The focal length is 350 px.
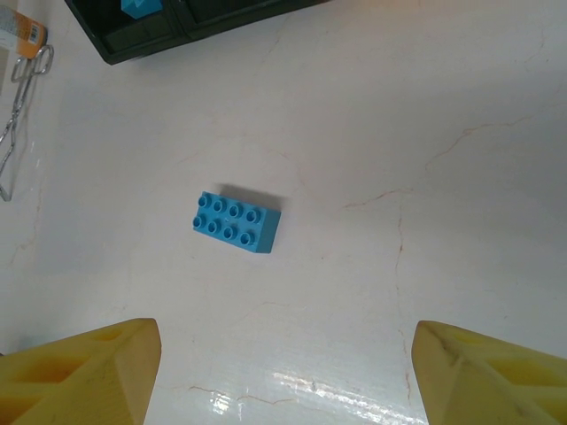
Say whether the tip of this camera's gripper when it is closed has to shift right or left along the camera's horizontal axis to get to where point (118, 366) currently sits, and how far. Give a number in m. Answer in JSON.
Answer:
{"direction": "left", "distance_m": 0.036}

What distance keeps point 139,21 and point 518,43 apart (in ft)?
0.957

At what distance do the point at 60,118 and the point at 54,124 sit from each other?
0.016m

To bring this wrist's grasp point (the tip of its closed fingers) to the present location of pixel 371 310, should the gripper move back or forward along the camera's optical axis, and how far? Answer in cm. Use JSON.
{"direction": "forward", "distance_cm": 11.6}

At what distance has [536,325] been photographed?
0.549 ft

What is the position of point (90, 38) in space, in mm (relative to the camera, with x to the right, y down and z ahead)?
(-186, -169, 335)

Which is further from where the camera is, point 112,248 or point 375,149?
point 112,248

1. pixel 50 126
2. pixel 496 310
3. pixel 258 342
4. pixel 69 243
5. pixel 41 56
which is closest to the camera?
pixel 496 310

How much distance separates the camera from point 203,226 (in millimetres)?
264

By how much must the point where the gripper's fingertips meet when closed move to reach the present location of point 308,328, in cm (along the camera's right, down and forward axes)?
(1.6, 4.3, 13.6)

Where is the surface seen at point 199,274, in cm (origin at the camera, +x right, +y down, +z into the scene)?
(-6.8, 5.1, 28.7)

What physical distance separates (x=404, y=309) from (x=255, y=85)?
0.661ft

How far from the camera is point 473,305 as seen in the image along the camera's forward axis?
182mm

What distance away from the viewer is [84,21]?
324 mm

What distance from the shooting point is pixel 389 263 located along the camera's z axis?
208mm

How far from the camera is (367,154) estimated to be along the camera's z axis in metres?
0.224

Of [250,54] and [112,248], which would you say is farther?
[112,248]

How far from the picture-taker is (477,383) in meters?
0.065

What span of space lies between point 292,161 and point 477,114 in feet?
0.393

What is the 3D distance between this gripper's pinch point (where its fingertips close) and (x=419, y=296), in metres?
0.129

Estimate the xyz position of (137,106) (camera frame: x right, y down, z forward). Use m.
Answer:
(-0.152, -0.111, 0.364)

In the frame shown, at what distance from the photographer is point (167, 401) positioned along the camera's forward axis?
11.31 inches

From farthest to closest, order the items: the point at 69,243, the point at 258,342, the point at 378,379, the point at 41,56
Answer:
the point at 41,56, the point at 69,243, the point at 258,342, the point at 378,379

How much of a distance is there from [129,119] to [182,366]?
0.835 feet

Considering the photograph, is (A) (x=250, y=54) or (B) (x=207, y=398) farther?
(A) (x=250, y=54)

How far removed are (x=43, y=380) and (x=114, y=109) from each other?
0.377 m

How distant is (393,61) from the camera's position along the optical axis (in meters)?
0.223
